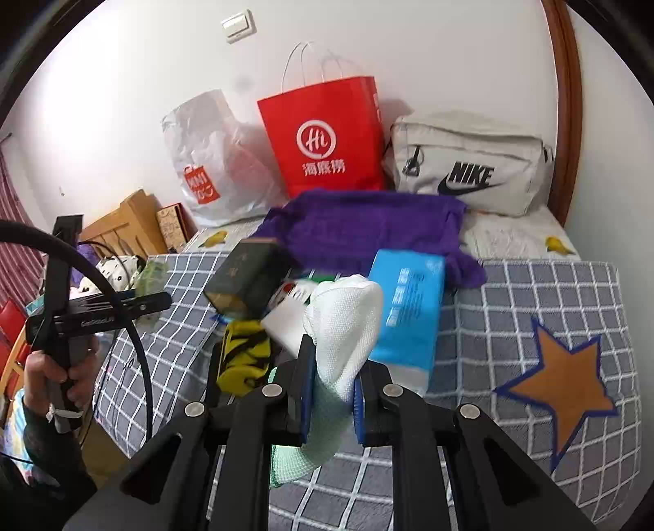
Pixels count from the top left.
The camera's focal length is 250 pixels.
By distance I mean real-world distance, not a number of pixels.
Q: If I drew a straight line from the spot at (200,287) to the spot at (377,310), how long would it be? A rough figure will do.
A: ~428 millimetres.
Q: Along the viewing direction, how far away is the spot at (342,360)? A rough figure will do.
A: ~88 millimetres.
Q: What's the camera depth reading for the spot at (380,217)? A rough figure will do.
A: ~474 millimetres.
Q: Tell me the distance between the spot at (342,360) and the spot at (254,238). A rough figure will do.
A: ~354 millimetres.
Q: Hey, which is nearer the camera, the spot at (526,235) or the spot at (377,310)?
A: The spot at (377,310).
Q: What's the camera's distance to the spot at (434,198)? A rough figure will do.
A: ~444 millimetres.
